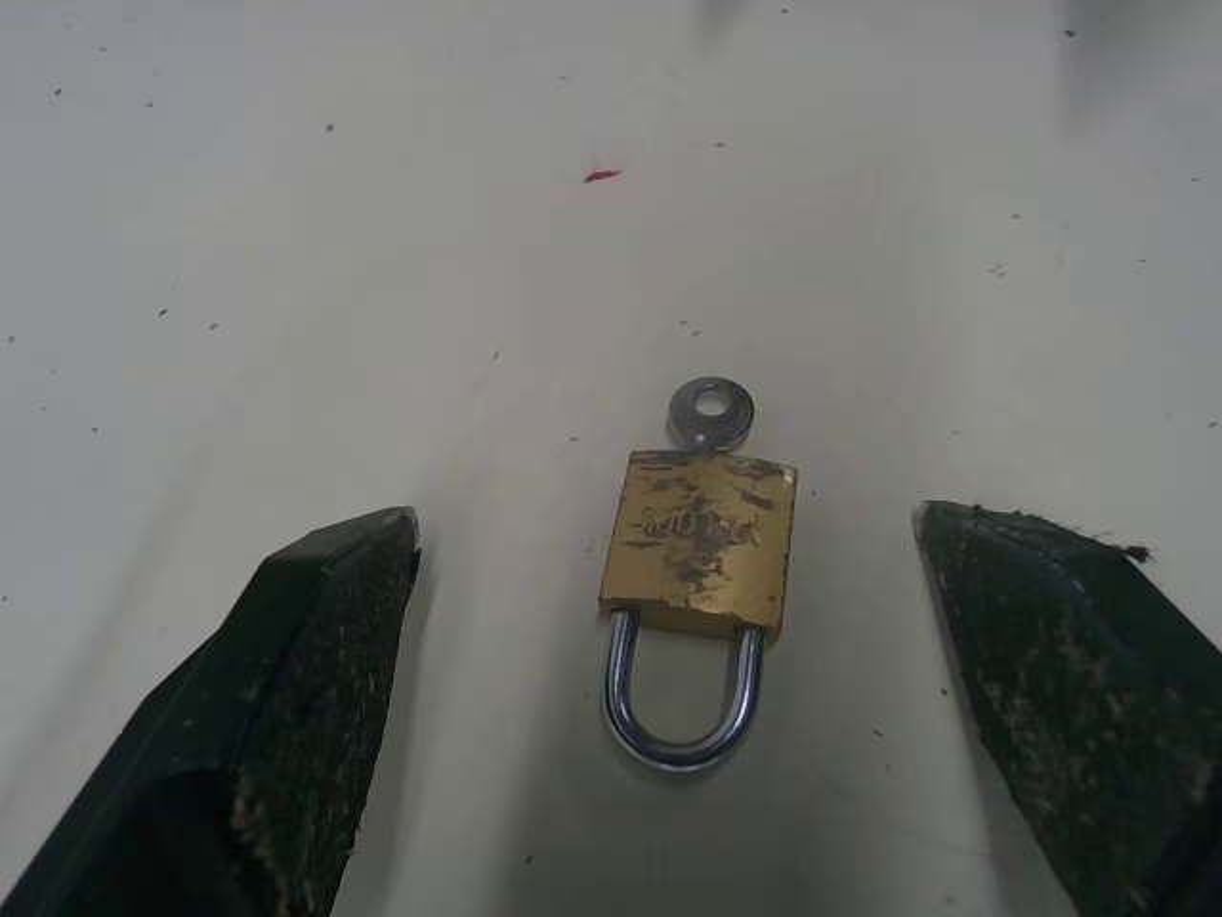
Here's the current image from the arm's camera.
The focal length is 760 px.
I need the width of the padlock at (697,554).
~22 millimetres

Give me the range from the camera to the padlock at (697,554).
~95 millimetres

